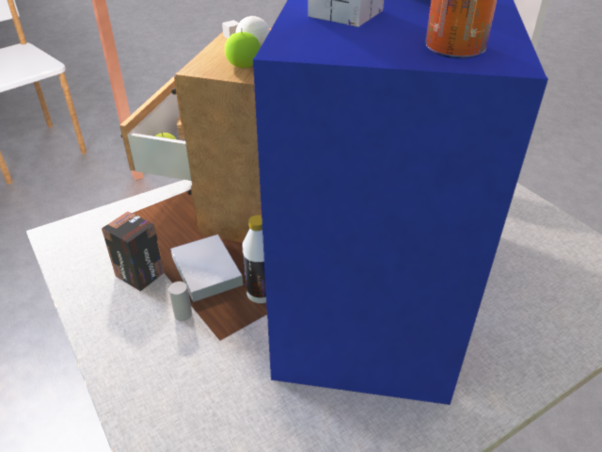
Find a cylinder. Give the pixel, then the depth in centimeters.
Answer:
(180,300), 101.9 centimeters

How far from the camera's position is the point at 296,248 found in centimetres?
75.1

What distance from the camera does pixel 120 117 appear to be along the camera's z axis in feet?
7.925

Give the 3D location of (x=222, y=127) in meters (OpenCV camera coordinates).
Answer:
(-0.150, -0.188, 1.056)

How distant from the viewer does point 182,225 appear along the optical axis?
1278 mm

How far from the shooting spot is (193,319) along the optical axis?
3.472 feet

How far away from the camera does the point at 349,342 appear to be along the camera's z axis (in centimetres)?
85.6

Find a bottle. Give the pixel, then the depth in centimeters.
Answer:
(255, 261), 102.0 centimeters

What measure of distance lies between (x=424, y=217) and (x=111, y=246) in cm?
65.9

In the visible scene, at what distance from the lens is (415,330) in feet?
2.674

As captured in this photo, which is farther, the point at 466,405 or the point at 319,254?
the point at 466,405

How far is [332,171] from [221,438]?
0.477 meters

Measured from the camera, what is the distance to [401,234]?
0.708m

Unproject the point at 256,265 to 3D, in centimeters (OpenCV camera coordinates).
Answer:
(-8.3, 7.2, 102.6)

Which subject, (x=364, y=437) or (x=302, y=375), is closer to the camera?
(x=364, y=437)

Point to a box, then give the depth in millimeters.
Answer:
(206,267), 1128 millimeters

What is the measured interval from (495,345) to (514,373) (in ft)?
0.209

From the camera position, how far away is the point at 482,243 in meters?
0.695

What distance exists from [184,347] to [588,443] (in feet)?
4.146

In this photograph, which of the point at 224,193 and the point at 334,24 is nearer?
the point at 334,24
